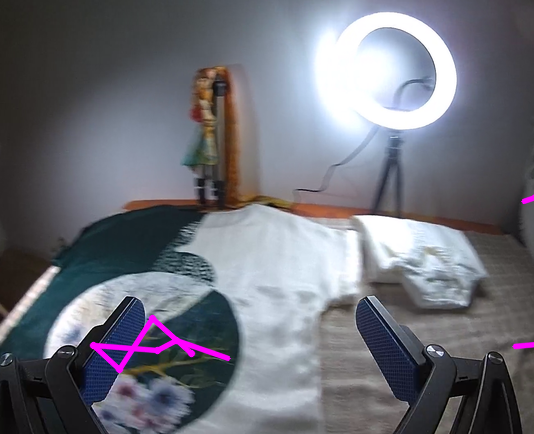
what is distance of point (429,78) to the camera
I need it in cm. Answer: 40.1 centimetres
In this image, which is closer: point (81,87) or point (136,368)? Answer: Point (136,368)
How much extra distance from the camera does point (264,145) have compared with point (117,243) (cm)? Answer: 12.4 centimetres
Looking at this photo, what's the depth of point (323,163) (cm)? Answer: 57.9 centimetres
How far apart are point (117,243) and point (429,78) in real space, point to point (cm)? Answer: 75.8 centimetres
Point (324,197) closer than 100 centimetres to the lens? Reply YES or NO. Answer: YES
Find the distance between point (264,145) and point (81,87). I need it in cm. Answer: 59.4 centimetres
